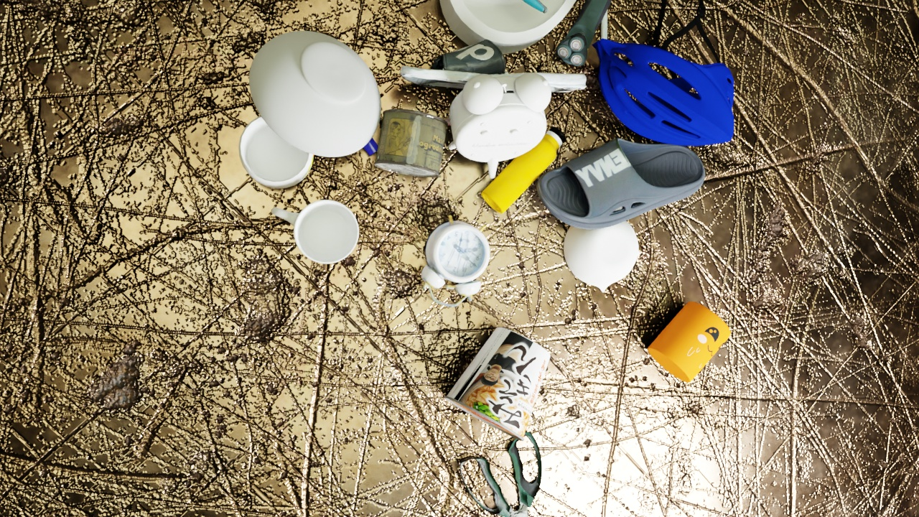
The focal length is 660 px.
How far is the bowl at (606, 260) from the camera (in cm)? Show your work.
Edge pixels: (563, 253), (639, 253)
True span across the line of sight ≈ 11.3 cm
Span in the image = 639 - 563 = 76 px
Distance from the camera = focal length · true span / span in the image = 660 · 11.3 / 76 = 98.1 cm
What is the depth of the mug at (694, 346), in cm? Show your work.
Edge pixels: (713, 312), (665, 369)
True span across the line of sight ≈ 11.4 cm
Span in the image = √((713 - 665)² + (369 - 312)²) = 75 px
Distance from the camera = focal length · true span / span in the image = 660 · 11.4 / 75 = 100.3 cm
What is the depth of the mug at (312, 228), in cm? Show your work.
Edge pixels: (273, 214), (354, 214)
True span across the line of sight ≈ 10.7 cm
Span in the image = 354 - 273 = 81 px
Distance from the camera = focal length · true span / span in the image = 660 · 10.7 / 81 = 87.2 cm
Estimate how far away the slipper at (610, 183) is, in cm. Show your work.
Edge pixels: (547, 208), (693, 152)
True span across the line of sight ≈ 22.5 cm
Span in the image = √((693 - 547)² + (208 - 152)²) = 156 px
Distance from the camera = focal length · true span / span in the image = 660 · 22.5 / 156 = 95.2 cm
